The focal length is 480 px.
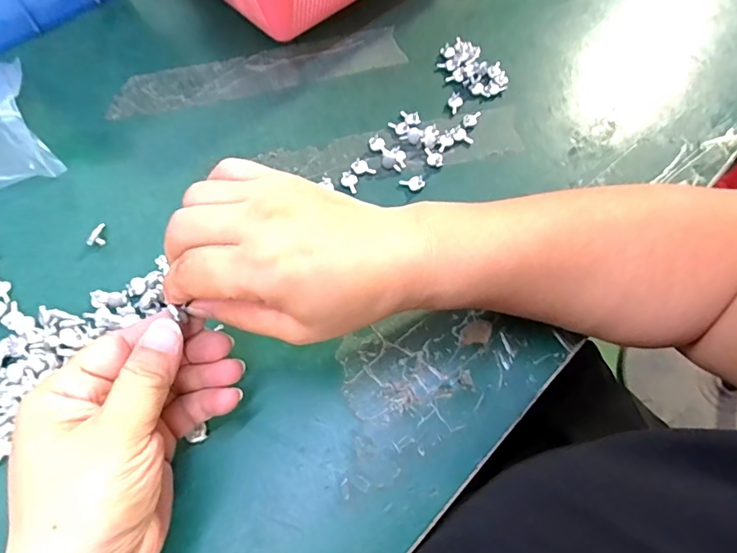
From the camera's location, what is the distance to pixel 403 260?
216mm

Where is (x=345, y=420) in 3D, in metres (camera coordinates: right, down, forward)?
(-0.013, 0.079, 0.266)

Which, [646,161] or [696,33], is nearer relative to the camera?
[646,161]

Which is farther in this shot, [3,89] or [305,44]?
[305,44]

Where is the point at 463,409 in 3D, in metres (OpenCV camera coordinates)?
(0.053, 0.074, 0.269)

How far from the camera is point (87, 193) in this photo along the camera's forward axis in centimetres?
33.0

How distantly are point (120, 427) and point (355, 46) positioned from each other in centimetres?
33.5

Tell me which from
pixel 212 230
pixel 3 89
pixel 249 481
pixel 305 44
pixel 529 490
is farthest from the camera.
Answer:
pixel 305 44

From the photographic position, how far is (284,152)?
34.9 centimetres

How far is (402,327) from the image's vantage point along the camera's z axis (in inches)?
11.44

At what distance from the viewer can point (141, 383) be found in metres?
0.20

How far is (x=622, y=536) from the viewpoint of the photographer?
18.2 cm

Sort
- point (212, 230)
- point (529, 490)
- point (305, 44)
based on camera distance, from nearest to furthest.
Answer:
1. point (212, 230)
2. point (529, 490)
3. point (305, 44)

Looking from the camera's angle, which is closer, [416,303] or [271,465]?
[416,303]

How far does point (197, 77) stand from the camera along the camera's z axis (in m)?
0.38

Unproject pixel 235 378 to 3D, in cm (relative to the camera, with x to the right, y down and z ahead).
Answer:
(-6.6, 5.1, 23.9)

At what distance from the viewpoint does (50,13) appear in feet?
1.28

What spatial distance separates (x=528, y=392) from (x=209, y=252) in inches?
7.49

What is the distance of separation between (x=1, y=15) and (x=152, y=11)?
0.11 metres

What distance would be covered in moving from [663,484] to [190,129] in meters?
0.35

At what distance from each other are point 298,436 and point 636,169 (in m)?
0.29

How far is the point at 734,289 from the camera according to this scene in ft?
0.77

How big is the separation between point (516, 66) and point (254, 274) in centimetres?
30.8
